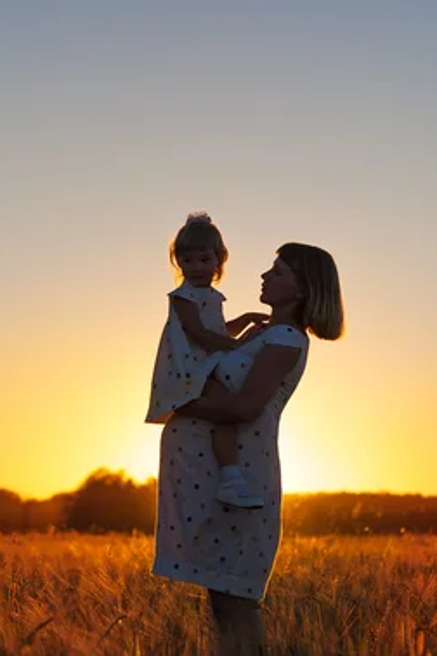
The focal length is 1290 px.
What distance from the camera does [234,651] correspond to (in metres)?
4.74

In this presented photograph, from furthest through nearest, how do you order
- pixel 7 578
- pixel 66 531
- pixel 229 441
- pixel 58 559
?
pixel 66 531
pixel 58 559
pixel 7 578
pixel 229 441

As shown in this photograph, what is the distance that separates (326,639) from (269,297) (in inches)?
69.4

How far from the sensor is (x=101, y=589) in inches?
248

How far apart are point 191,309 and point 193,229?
373 millimetres

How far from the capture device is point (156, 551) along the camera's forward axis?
5.67m

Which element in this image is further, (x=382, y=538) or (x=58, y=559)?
(x=382, y=538)

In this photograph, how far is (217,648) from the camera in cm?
484

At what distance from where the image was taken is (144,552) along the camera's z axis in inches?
348

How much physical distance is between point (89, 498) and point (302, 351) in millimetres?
15641

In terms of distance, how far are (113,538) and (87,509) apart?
27.3 ft

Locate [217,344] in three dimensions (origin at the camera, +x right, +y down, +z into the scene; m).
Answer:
(0.00, 0.07, 5.68)

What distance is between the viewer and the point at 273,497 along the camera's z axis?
578 centimetres

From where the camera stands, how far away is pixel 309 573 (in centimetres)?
741

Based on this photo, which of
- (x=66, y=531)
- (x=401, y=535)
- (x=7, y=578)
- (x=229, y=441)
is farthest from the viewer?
(x=66, y=531)

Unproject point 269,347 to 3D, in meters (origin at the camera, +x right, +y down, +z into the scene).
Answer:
(0.22, 0.09, 5.61)

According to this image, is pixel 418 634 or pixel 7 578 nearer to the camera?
pixel 418 634

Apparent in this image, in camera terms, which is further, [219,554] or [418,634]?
[219,554]

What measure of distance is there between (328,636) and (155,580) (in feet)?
7.41

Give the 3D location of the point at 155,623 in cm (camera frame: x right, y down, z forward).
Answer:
(-26, 124, 541)

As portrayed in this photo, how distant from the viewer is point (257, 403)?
5.49 m

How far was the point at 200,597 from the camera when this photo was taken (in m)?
6.66

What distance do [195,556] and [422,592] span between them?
112 centimetres
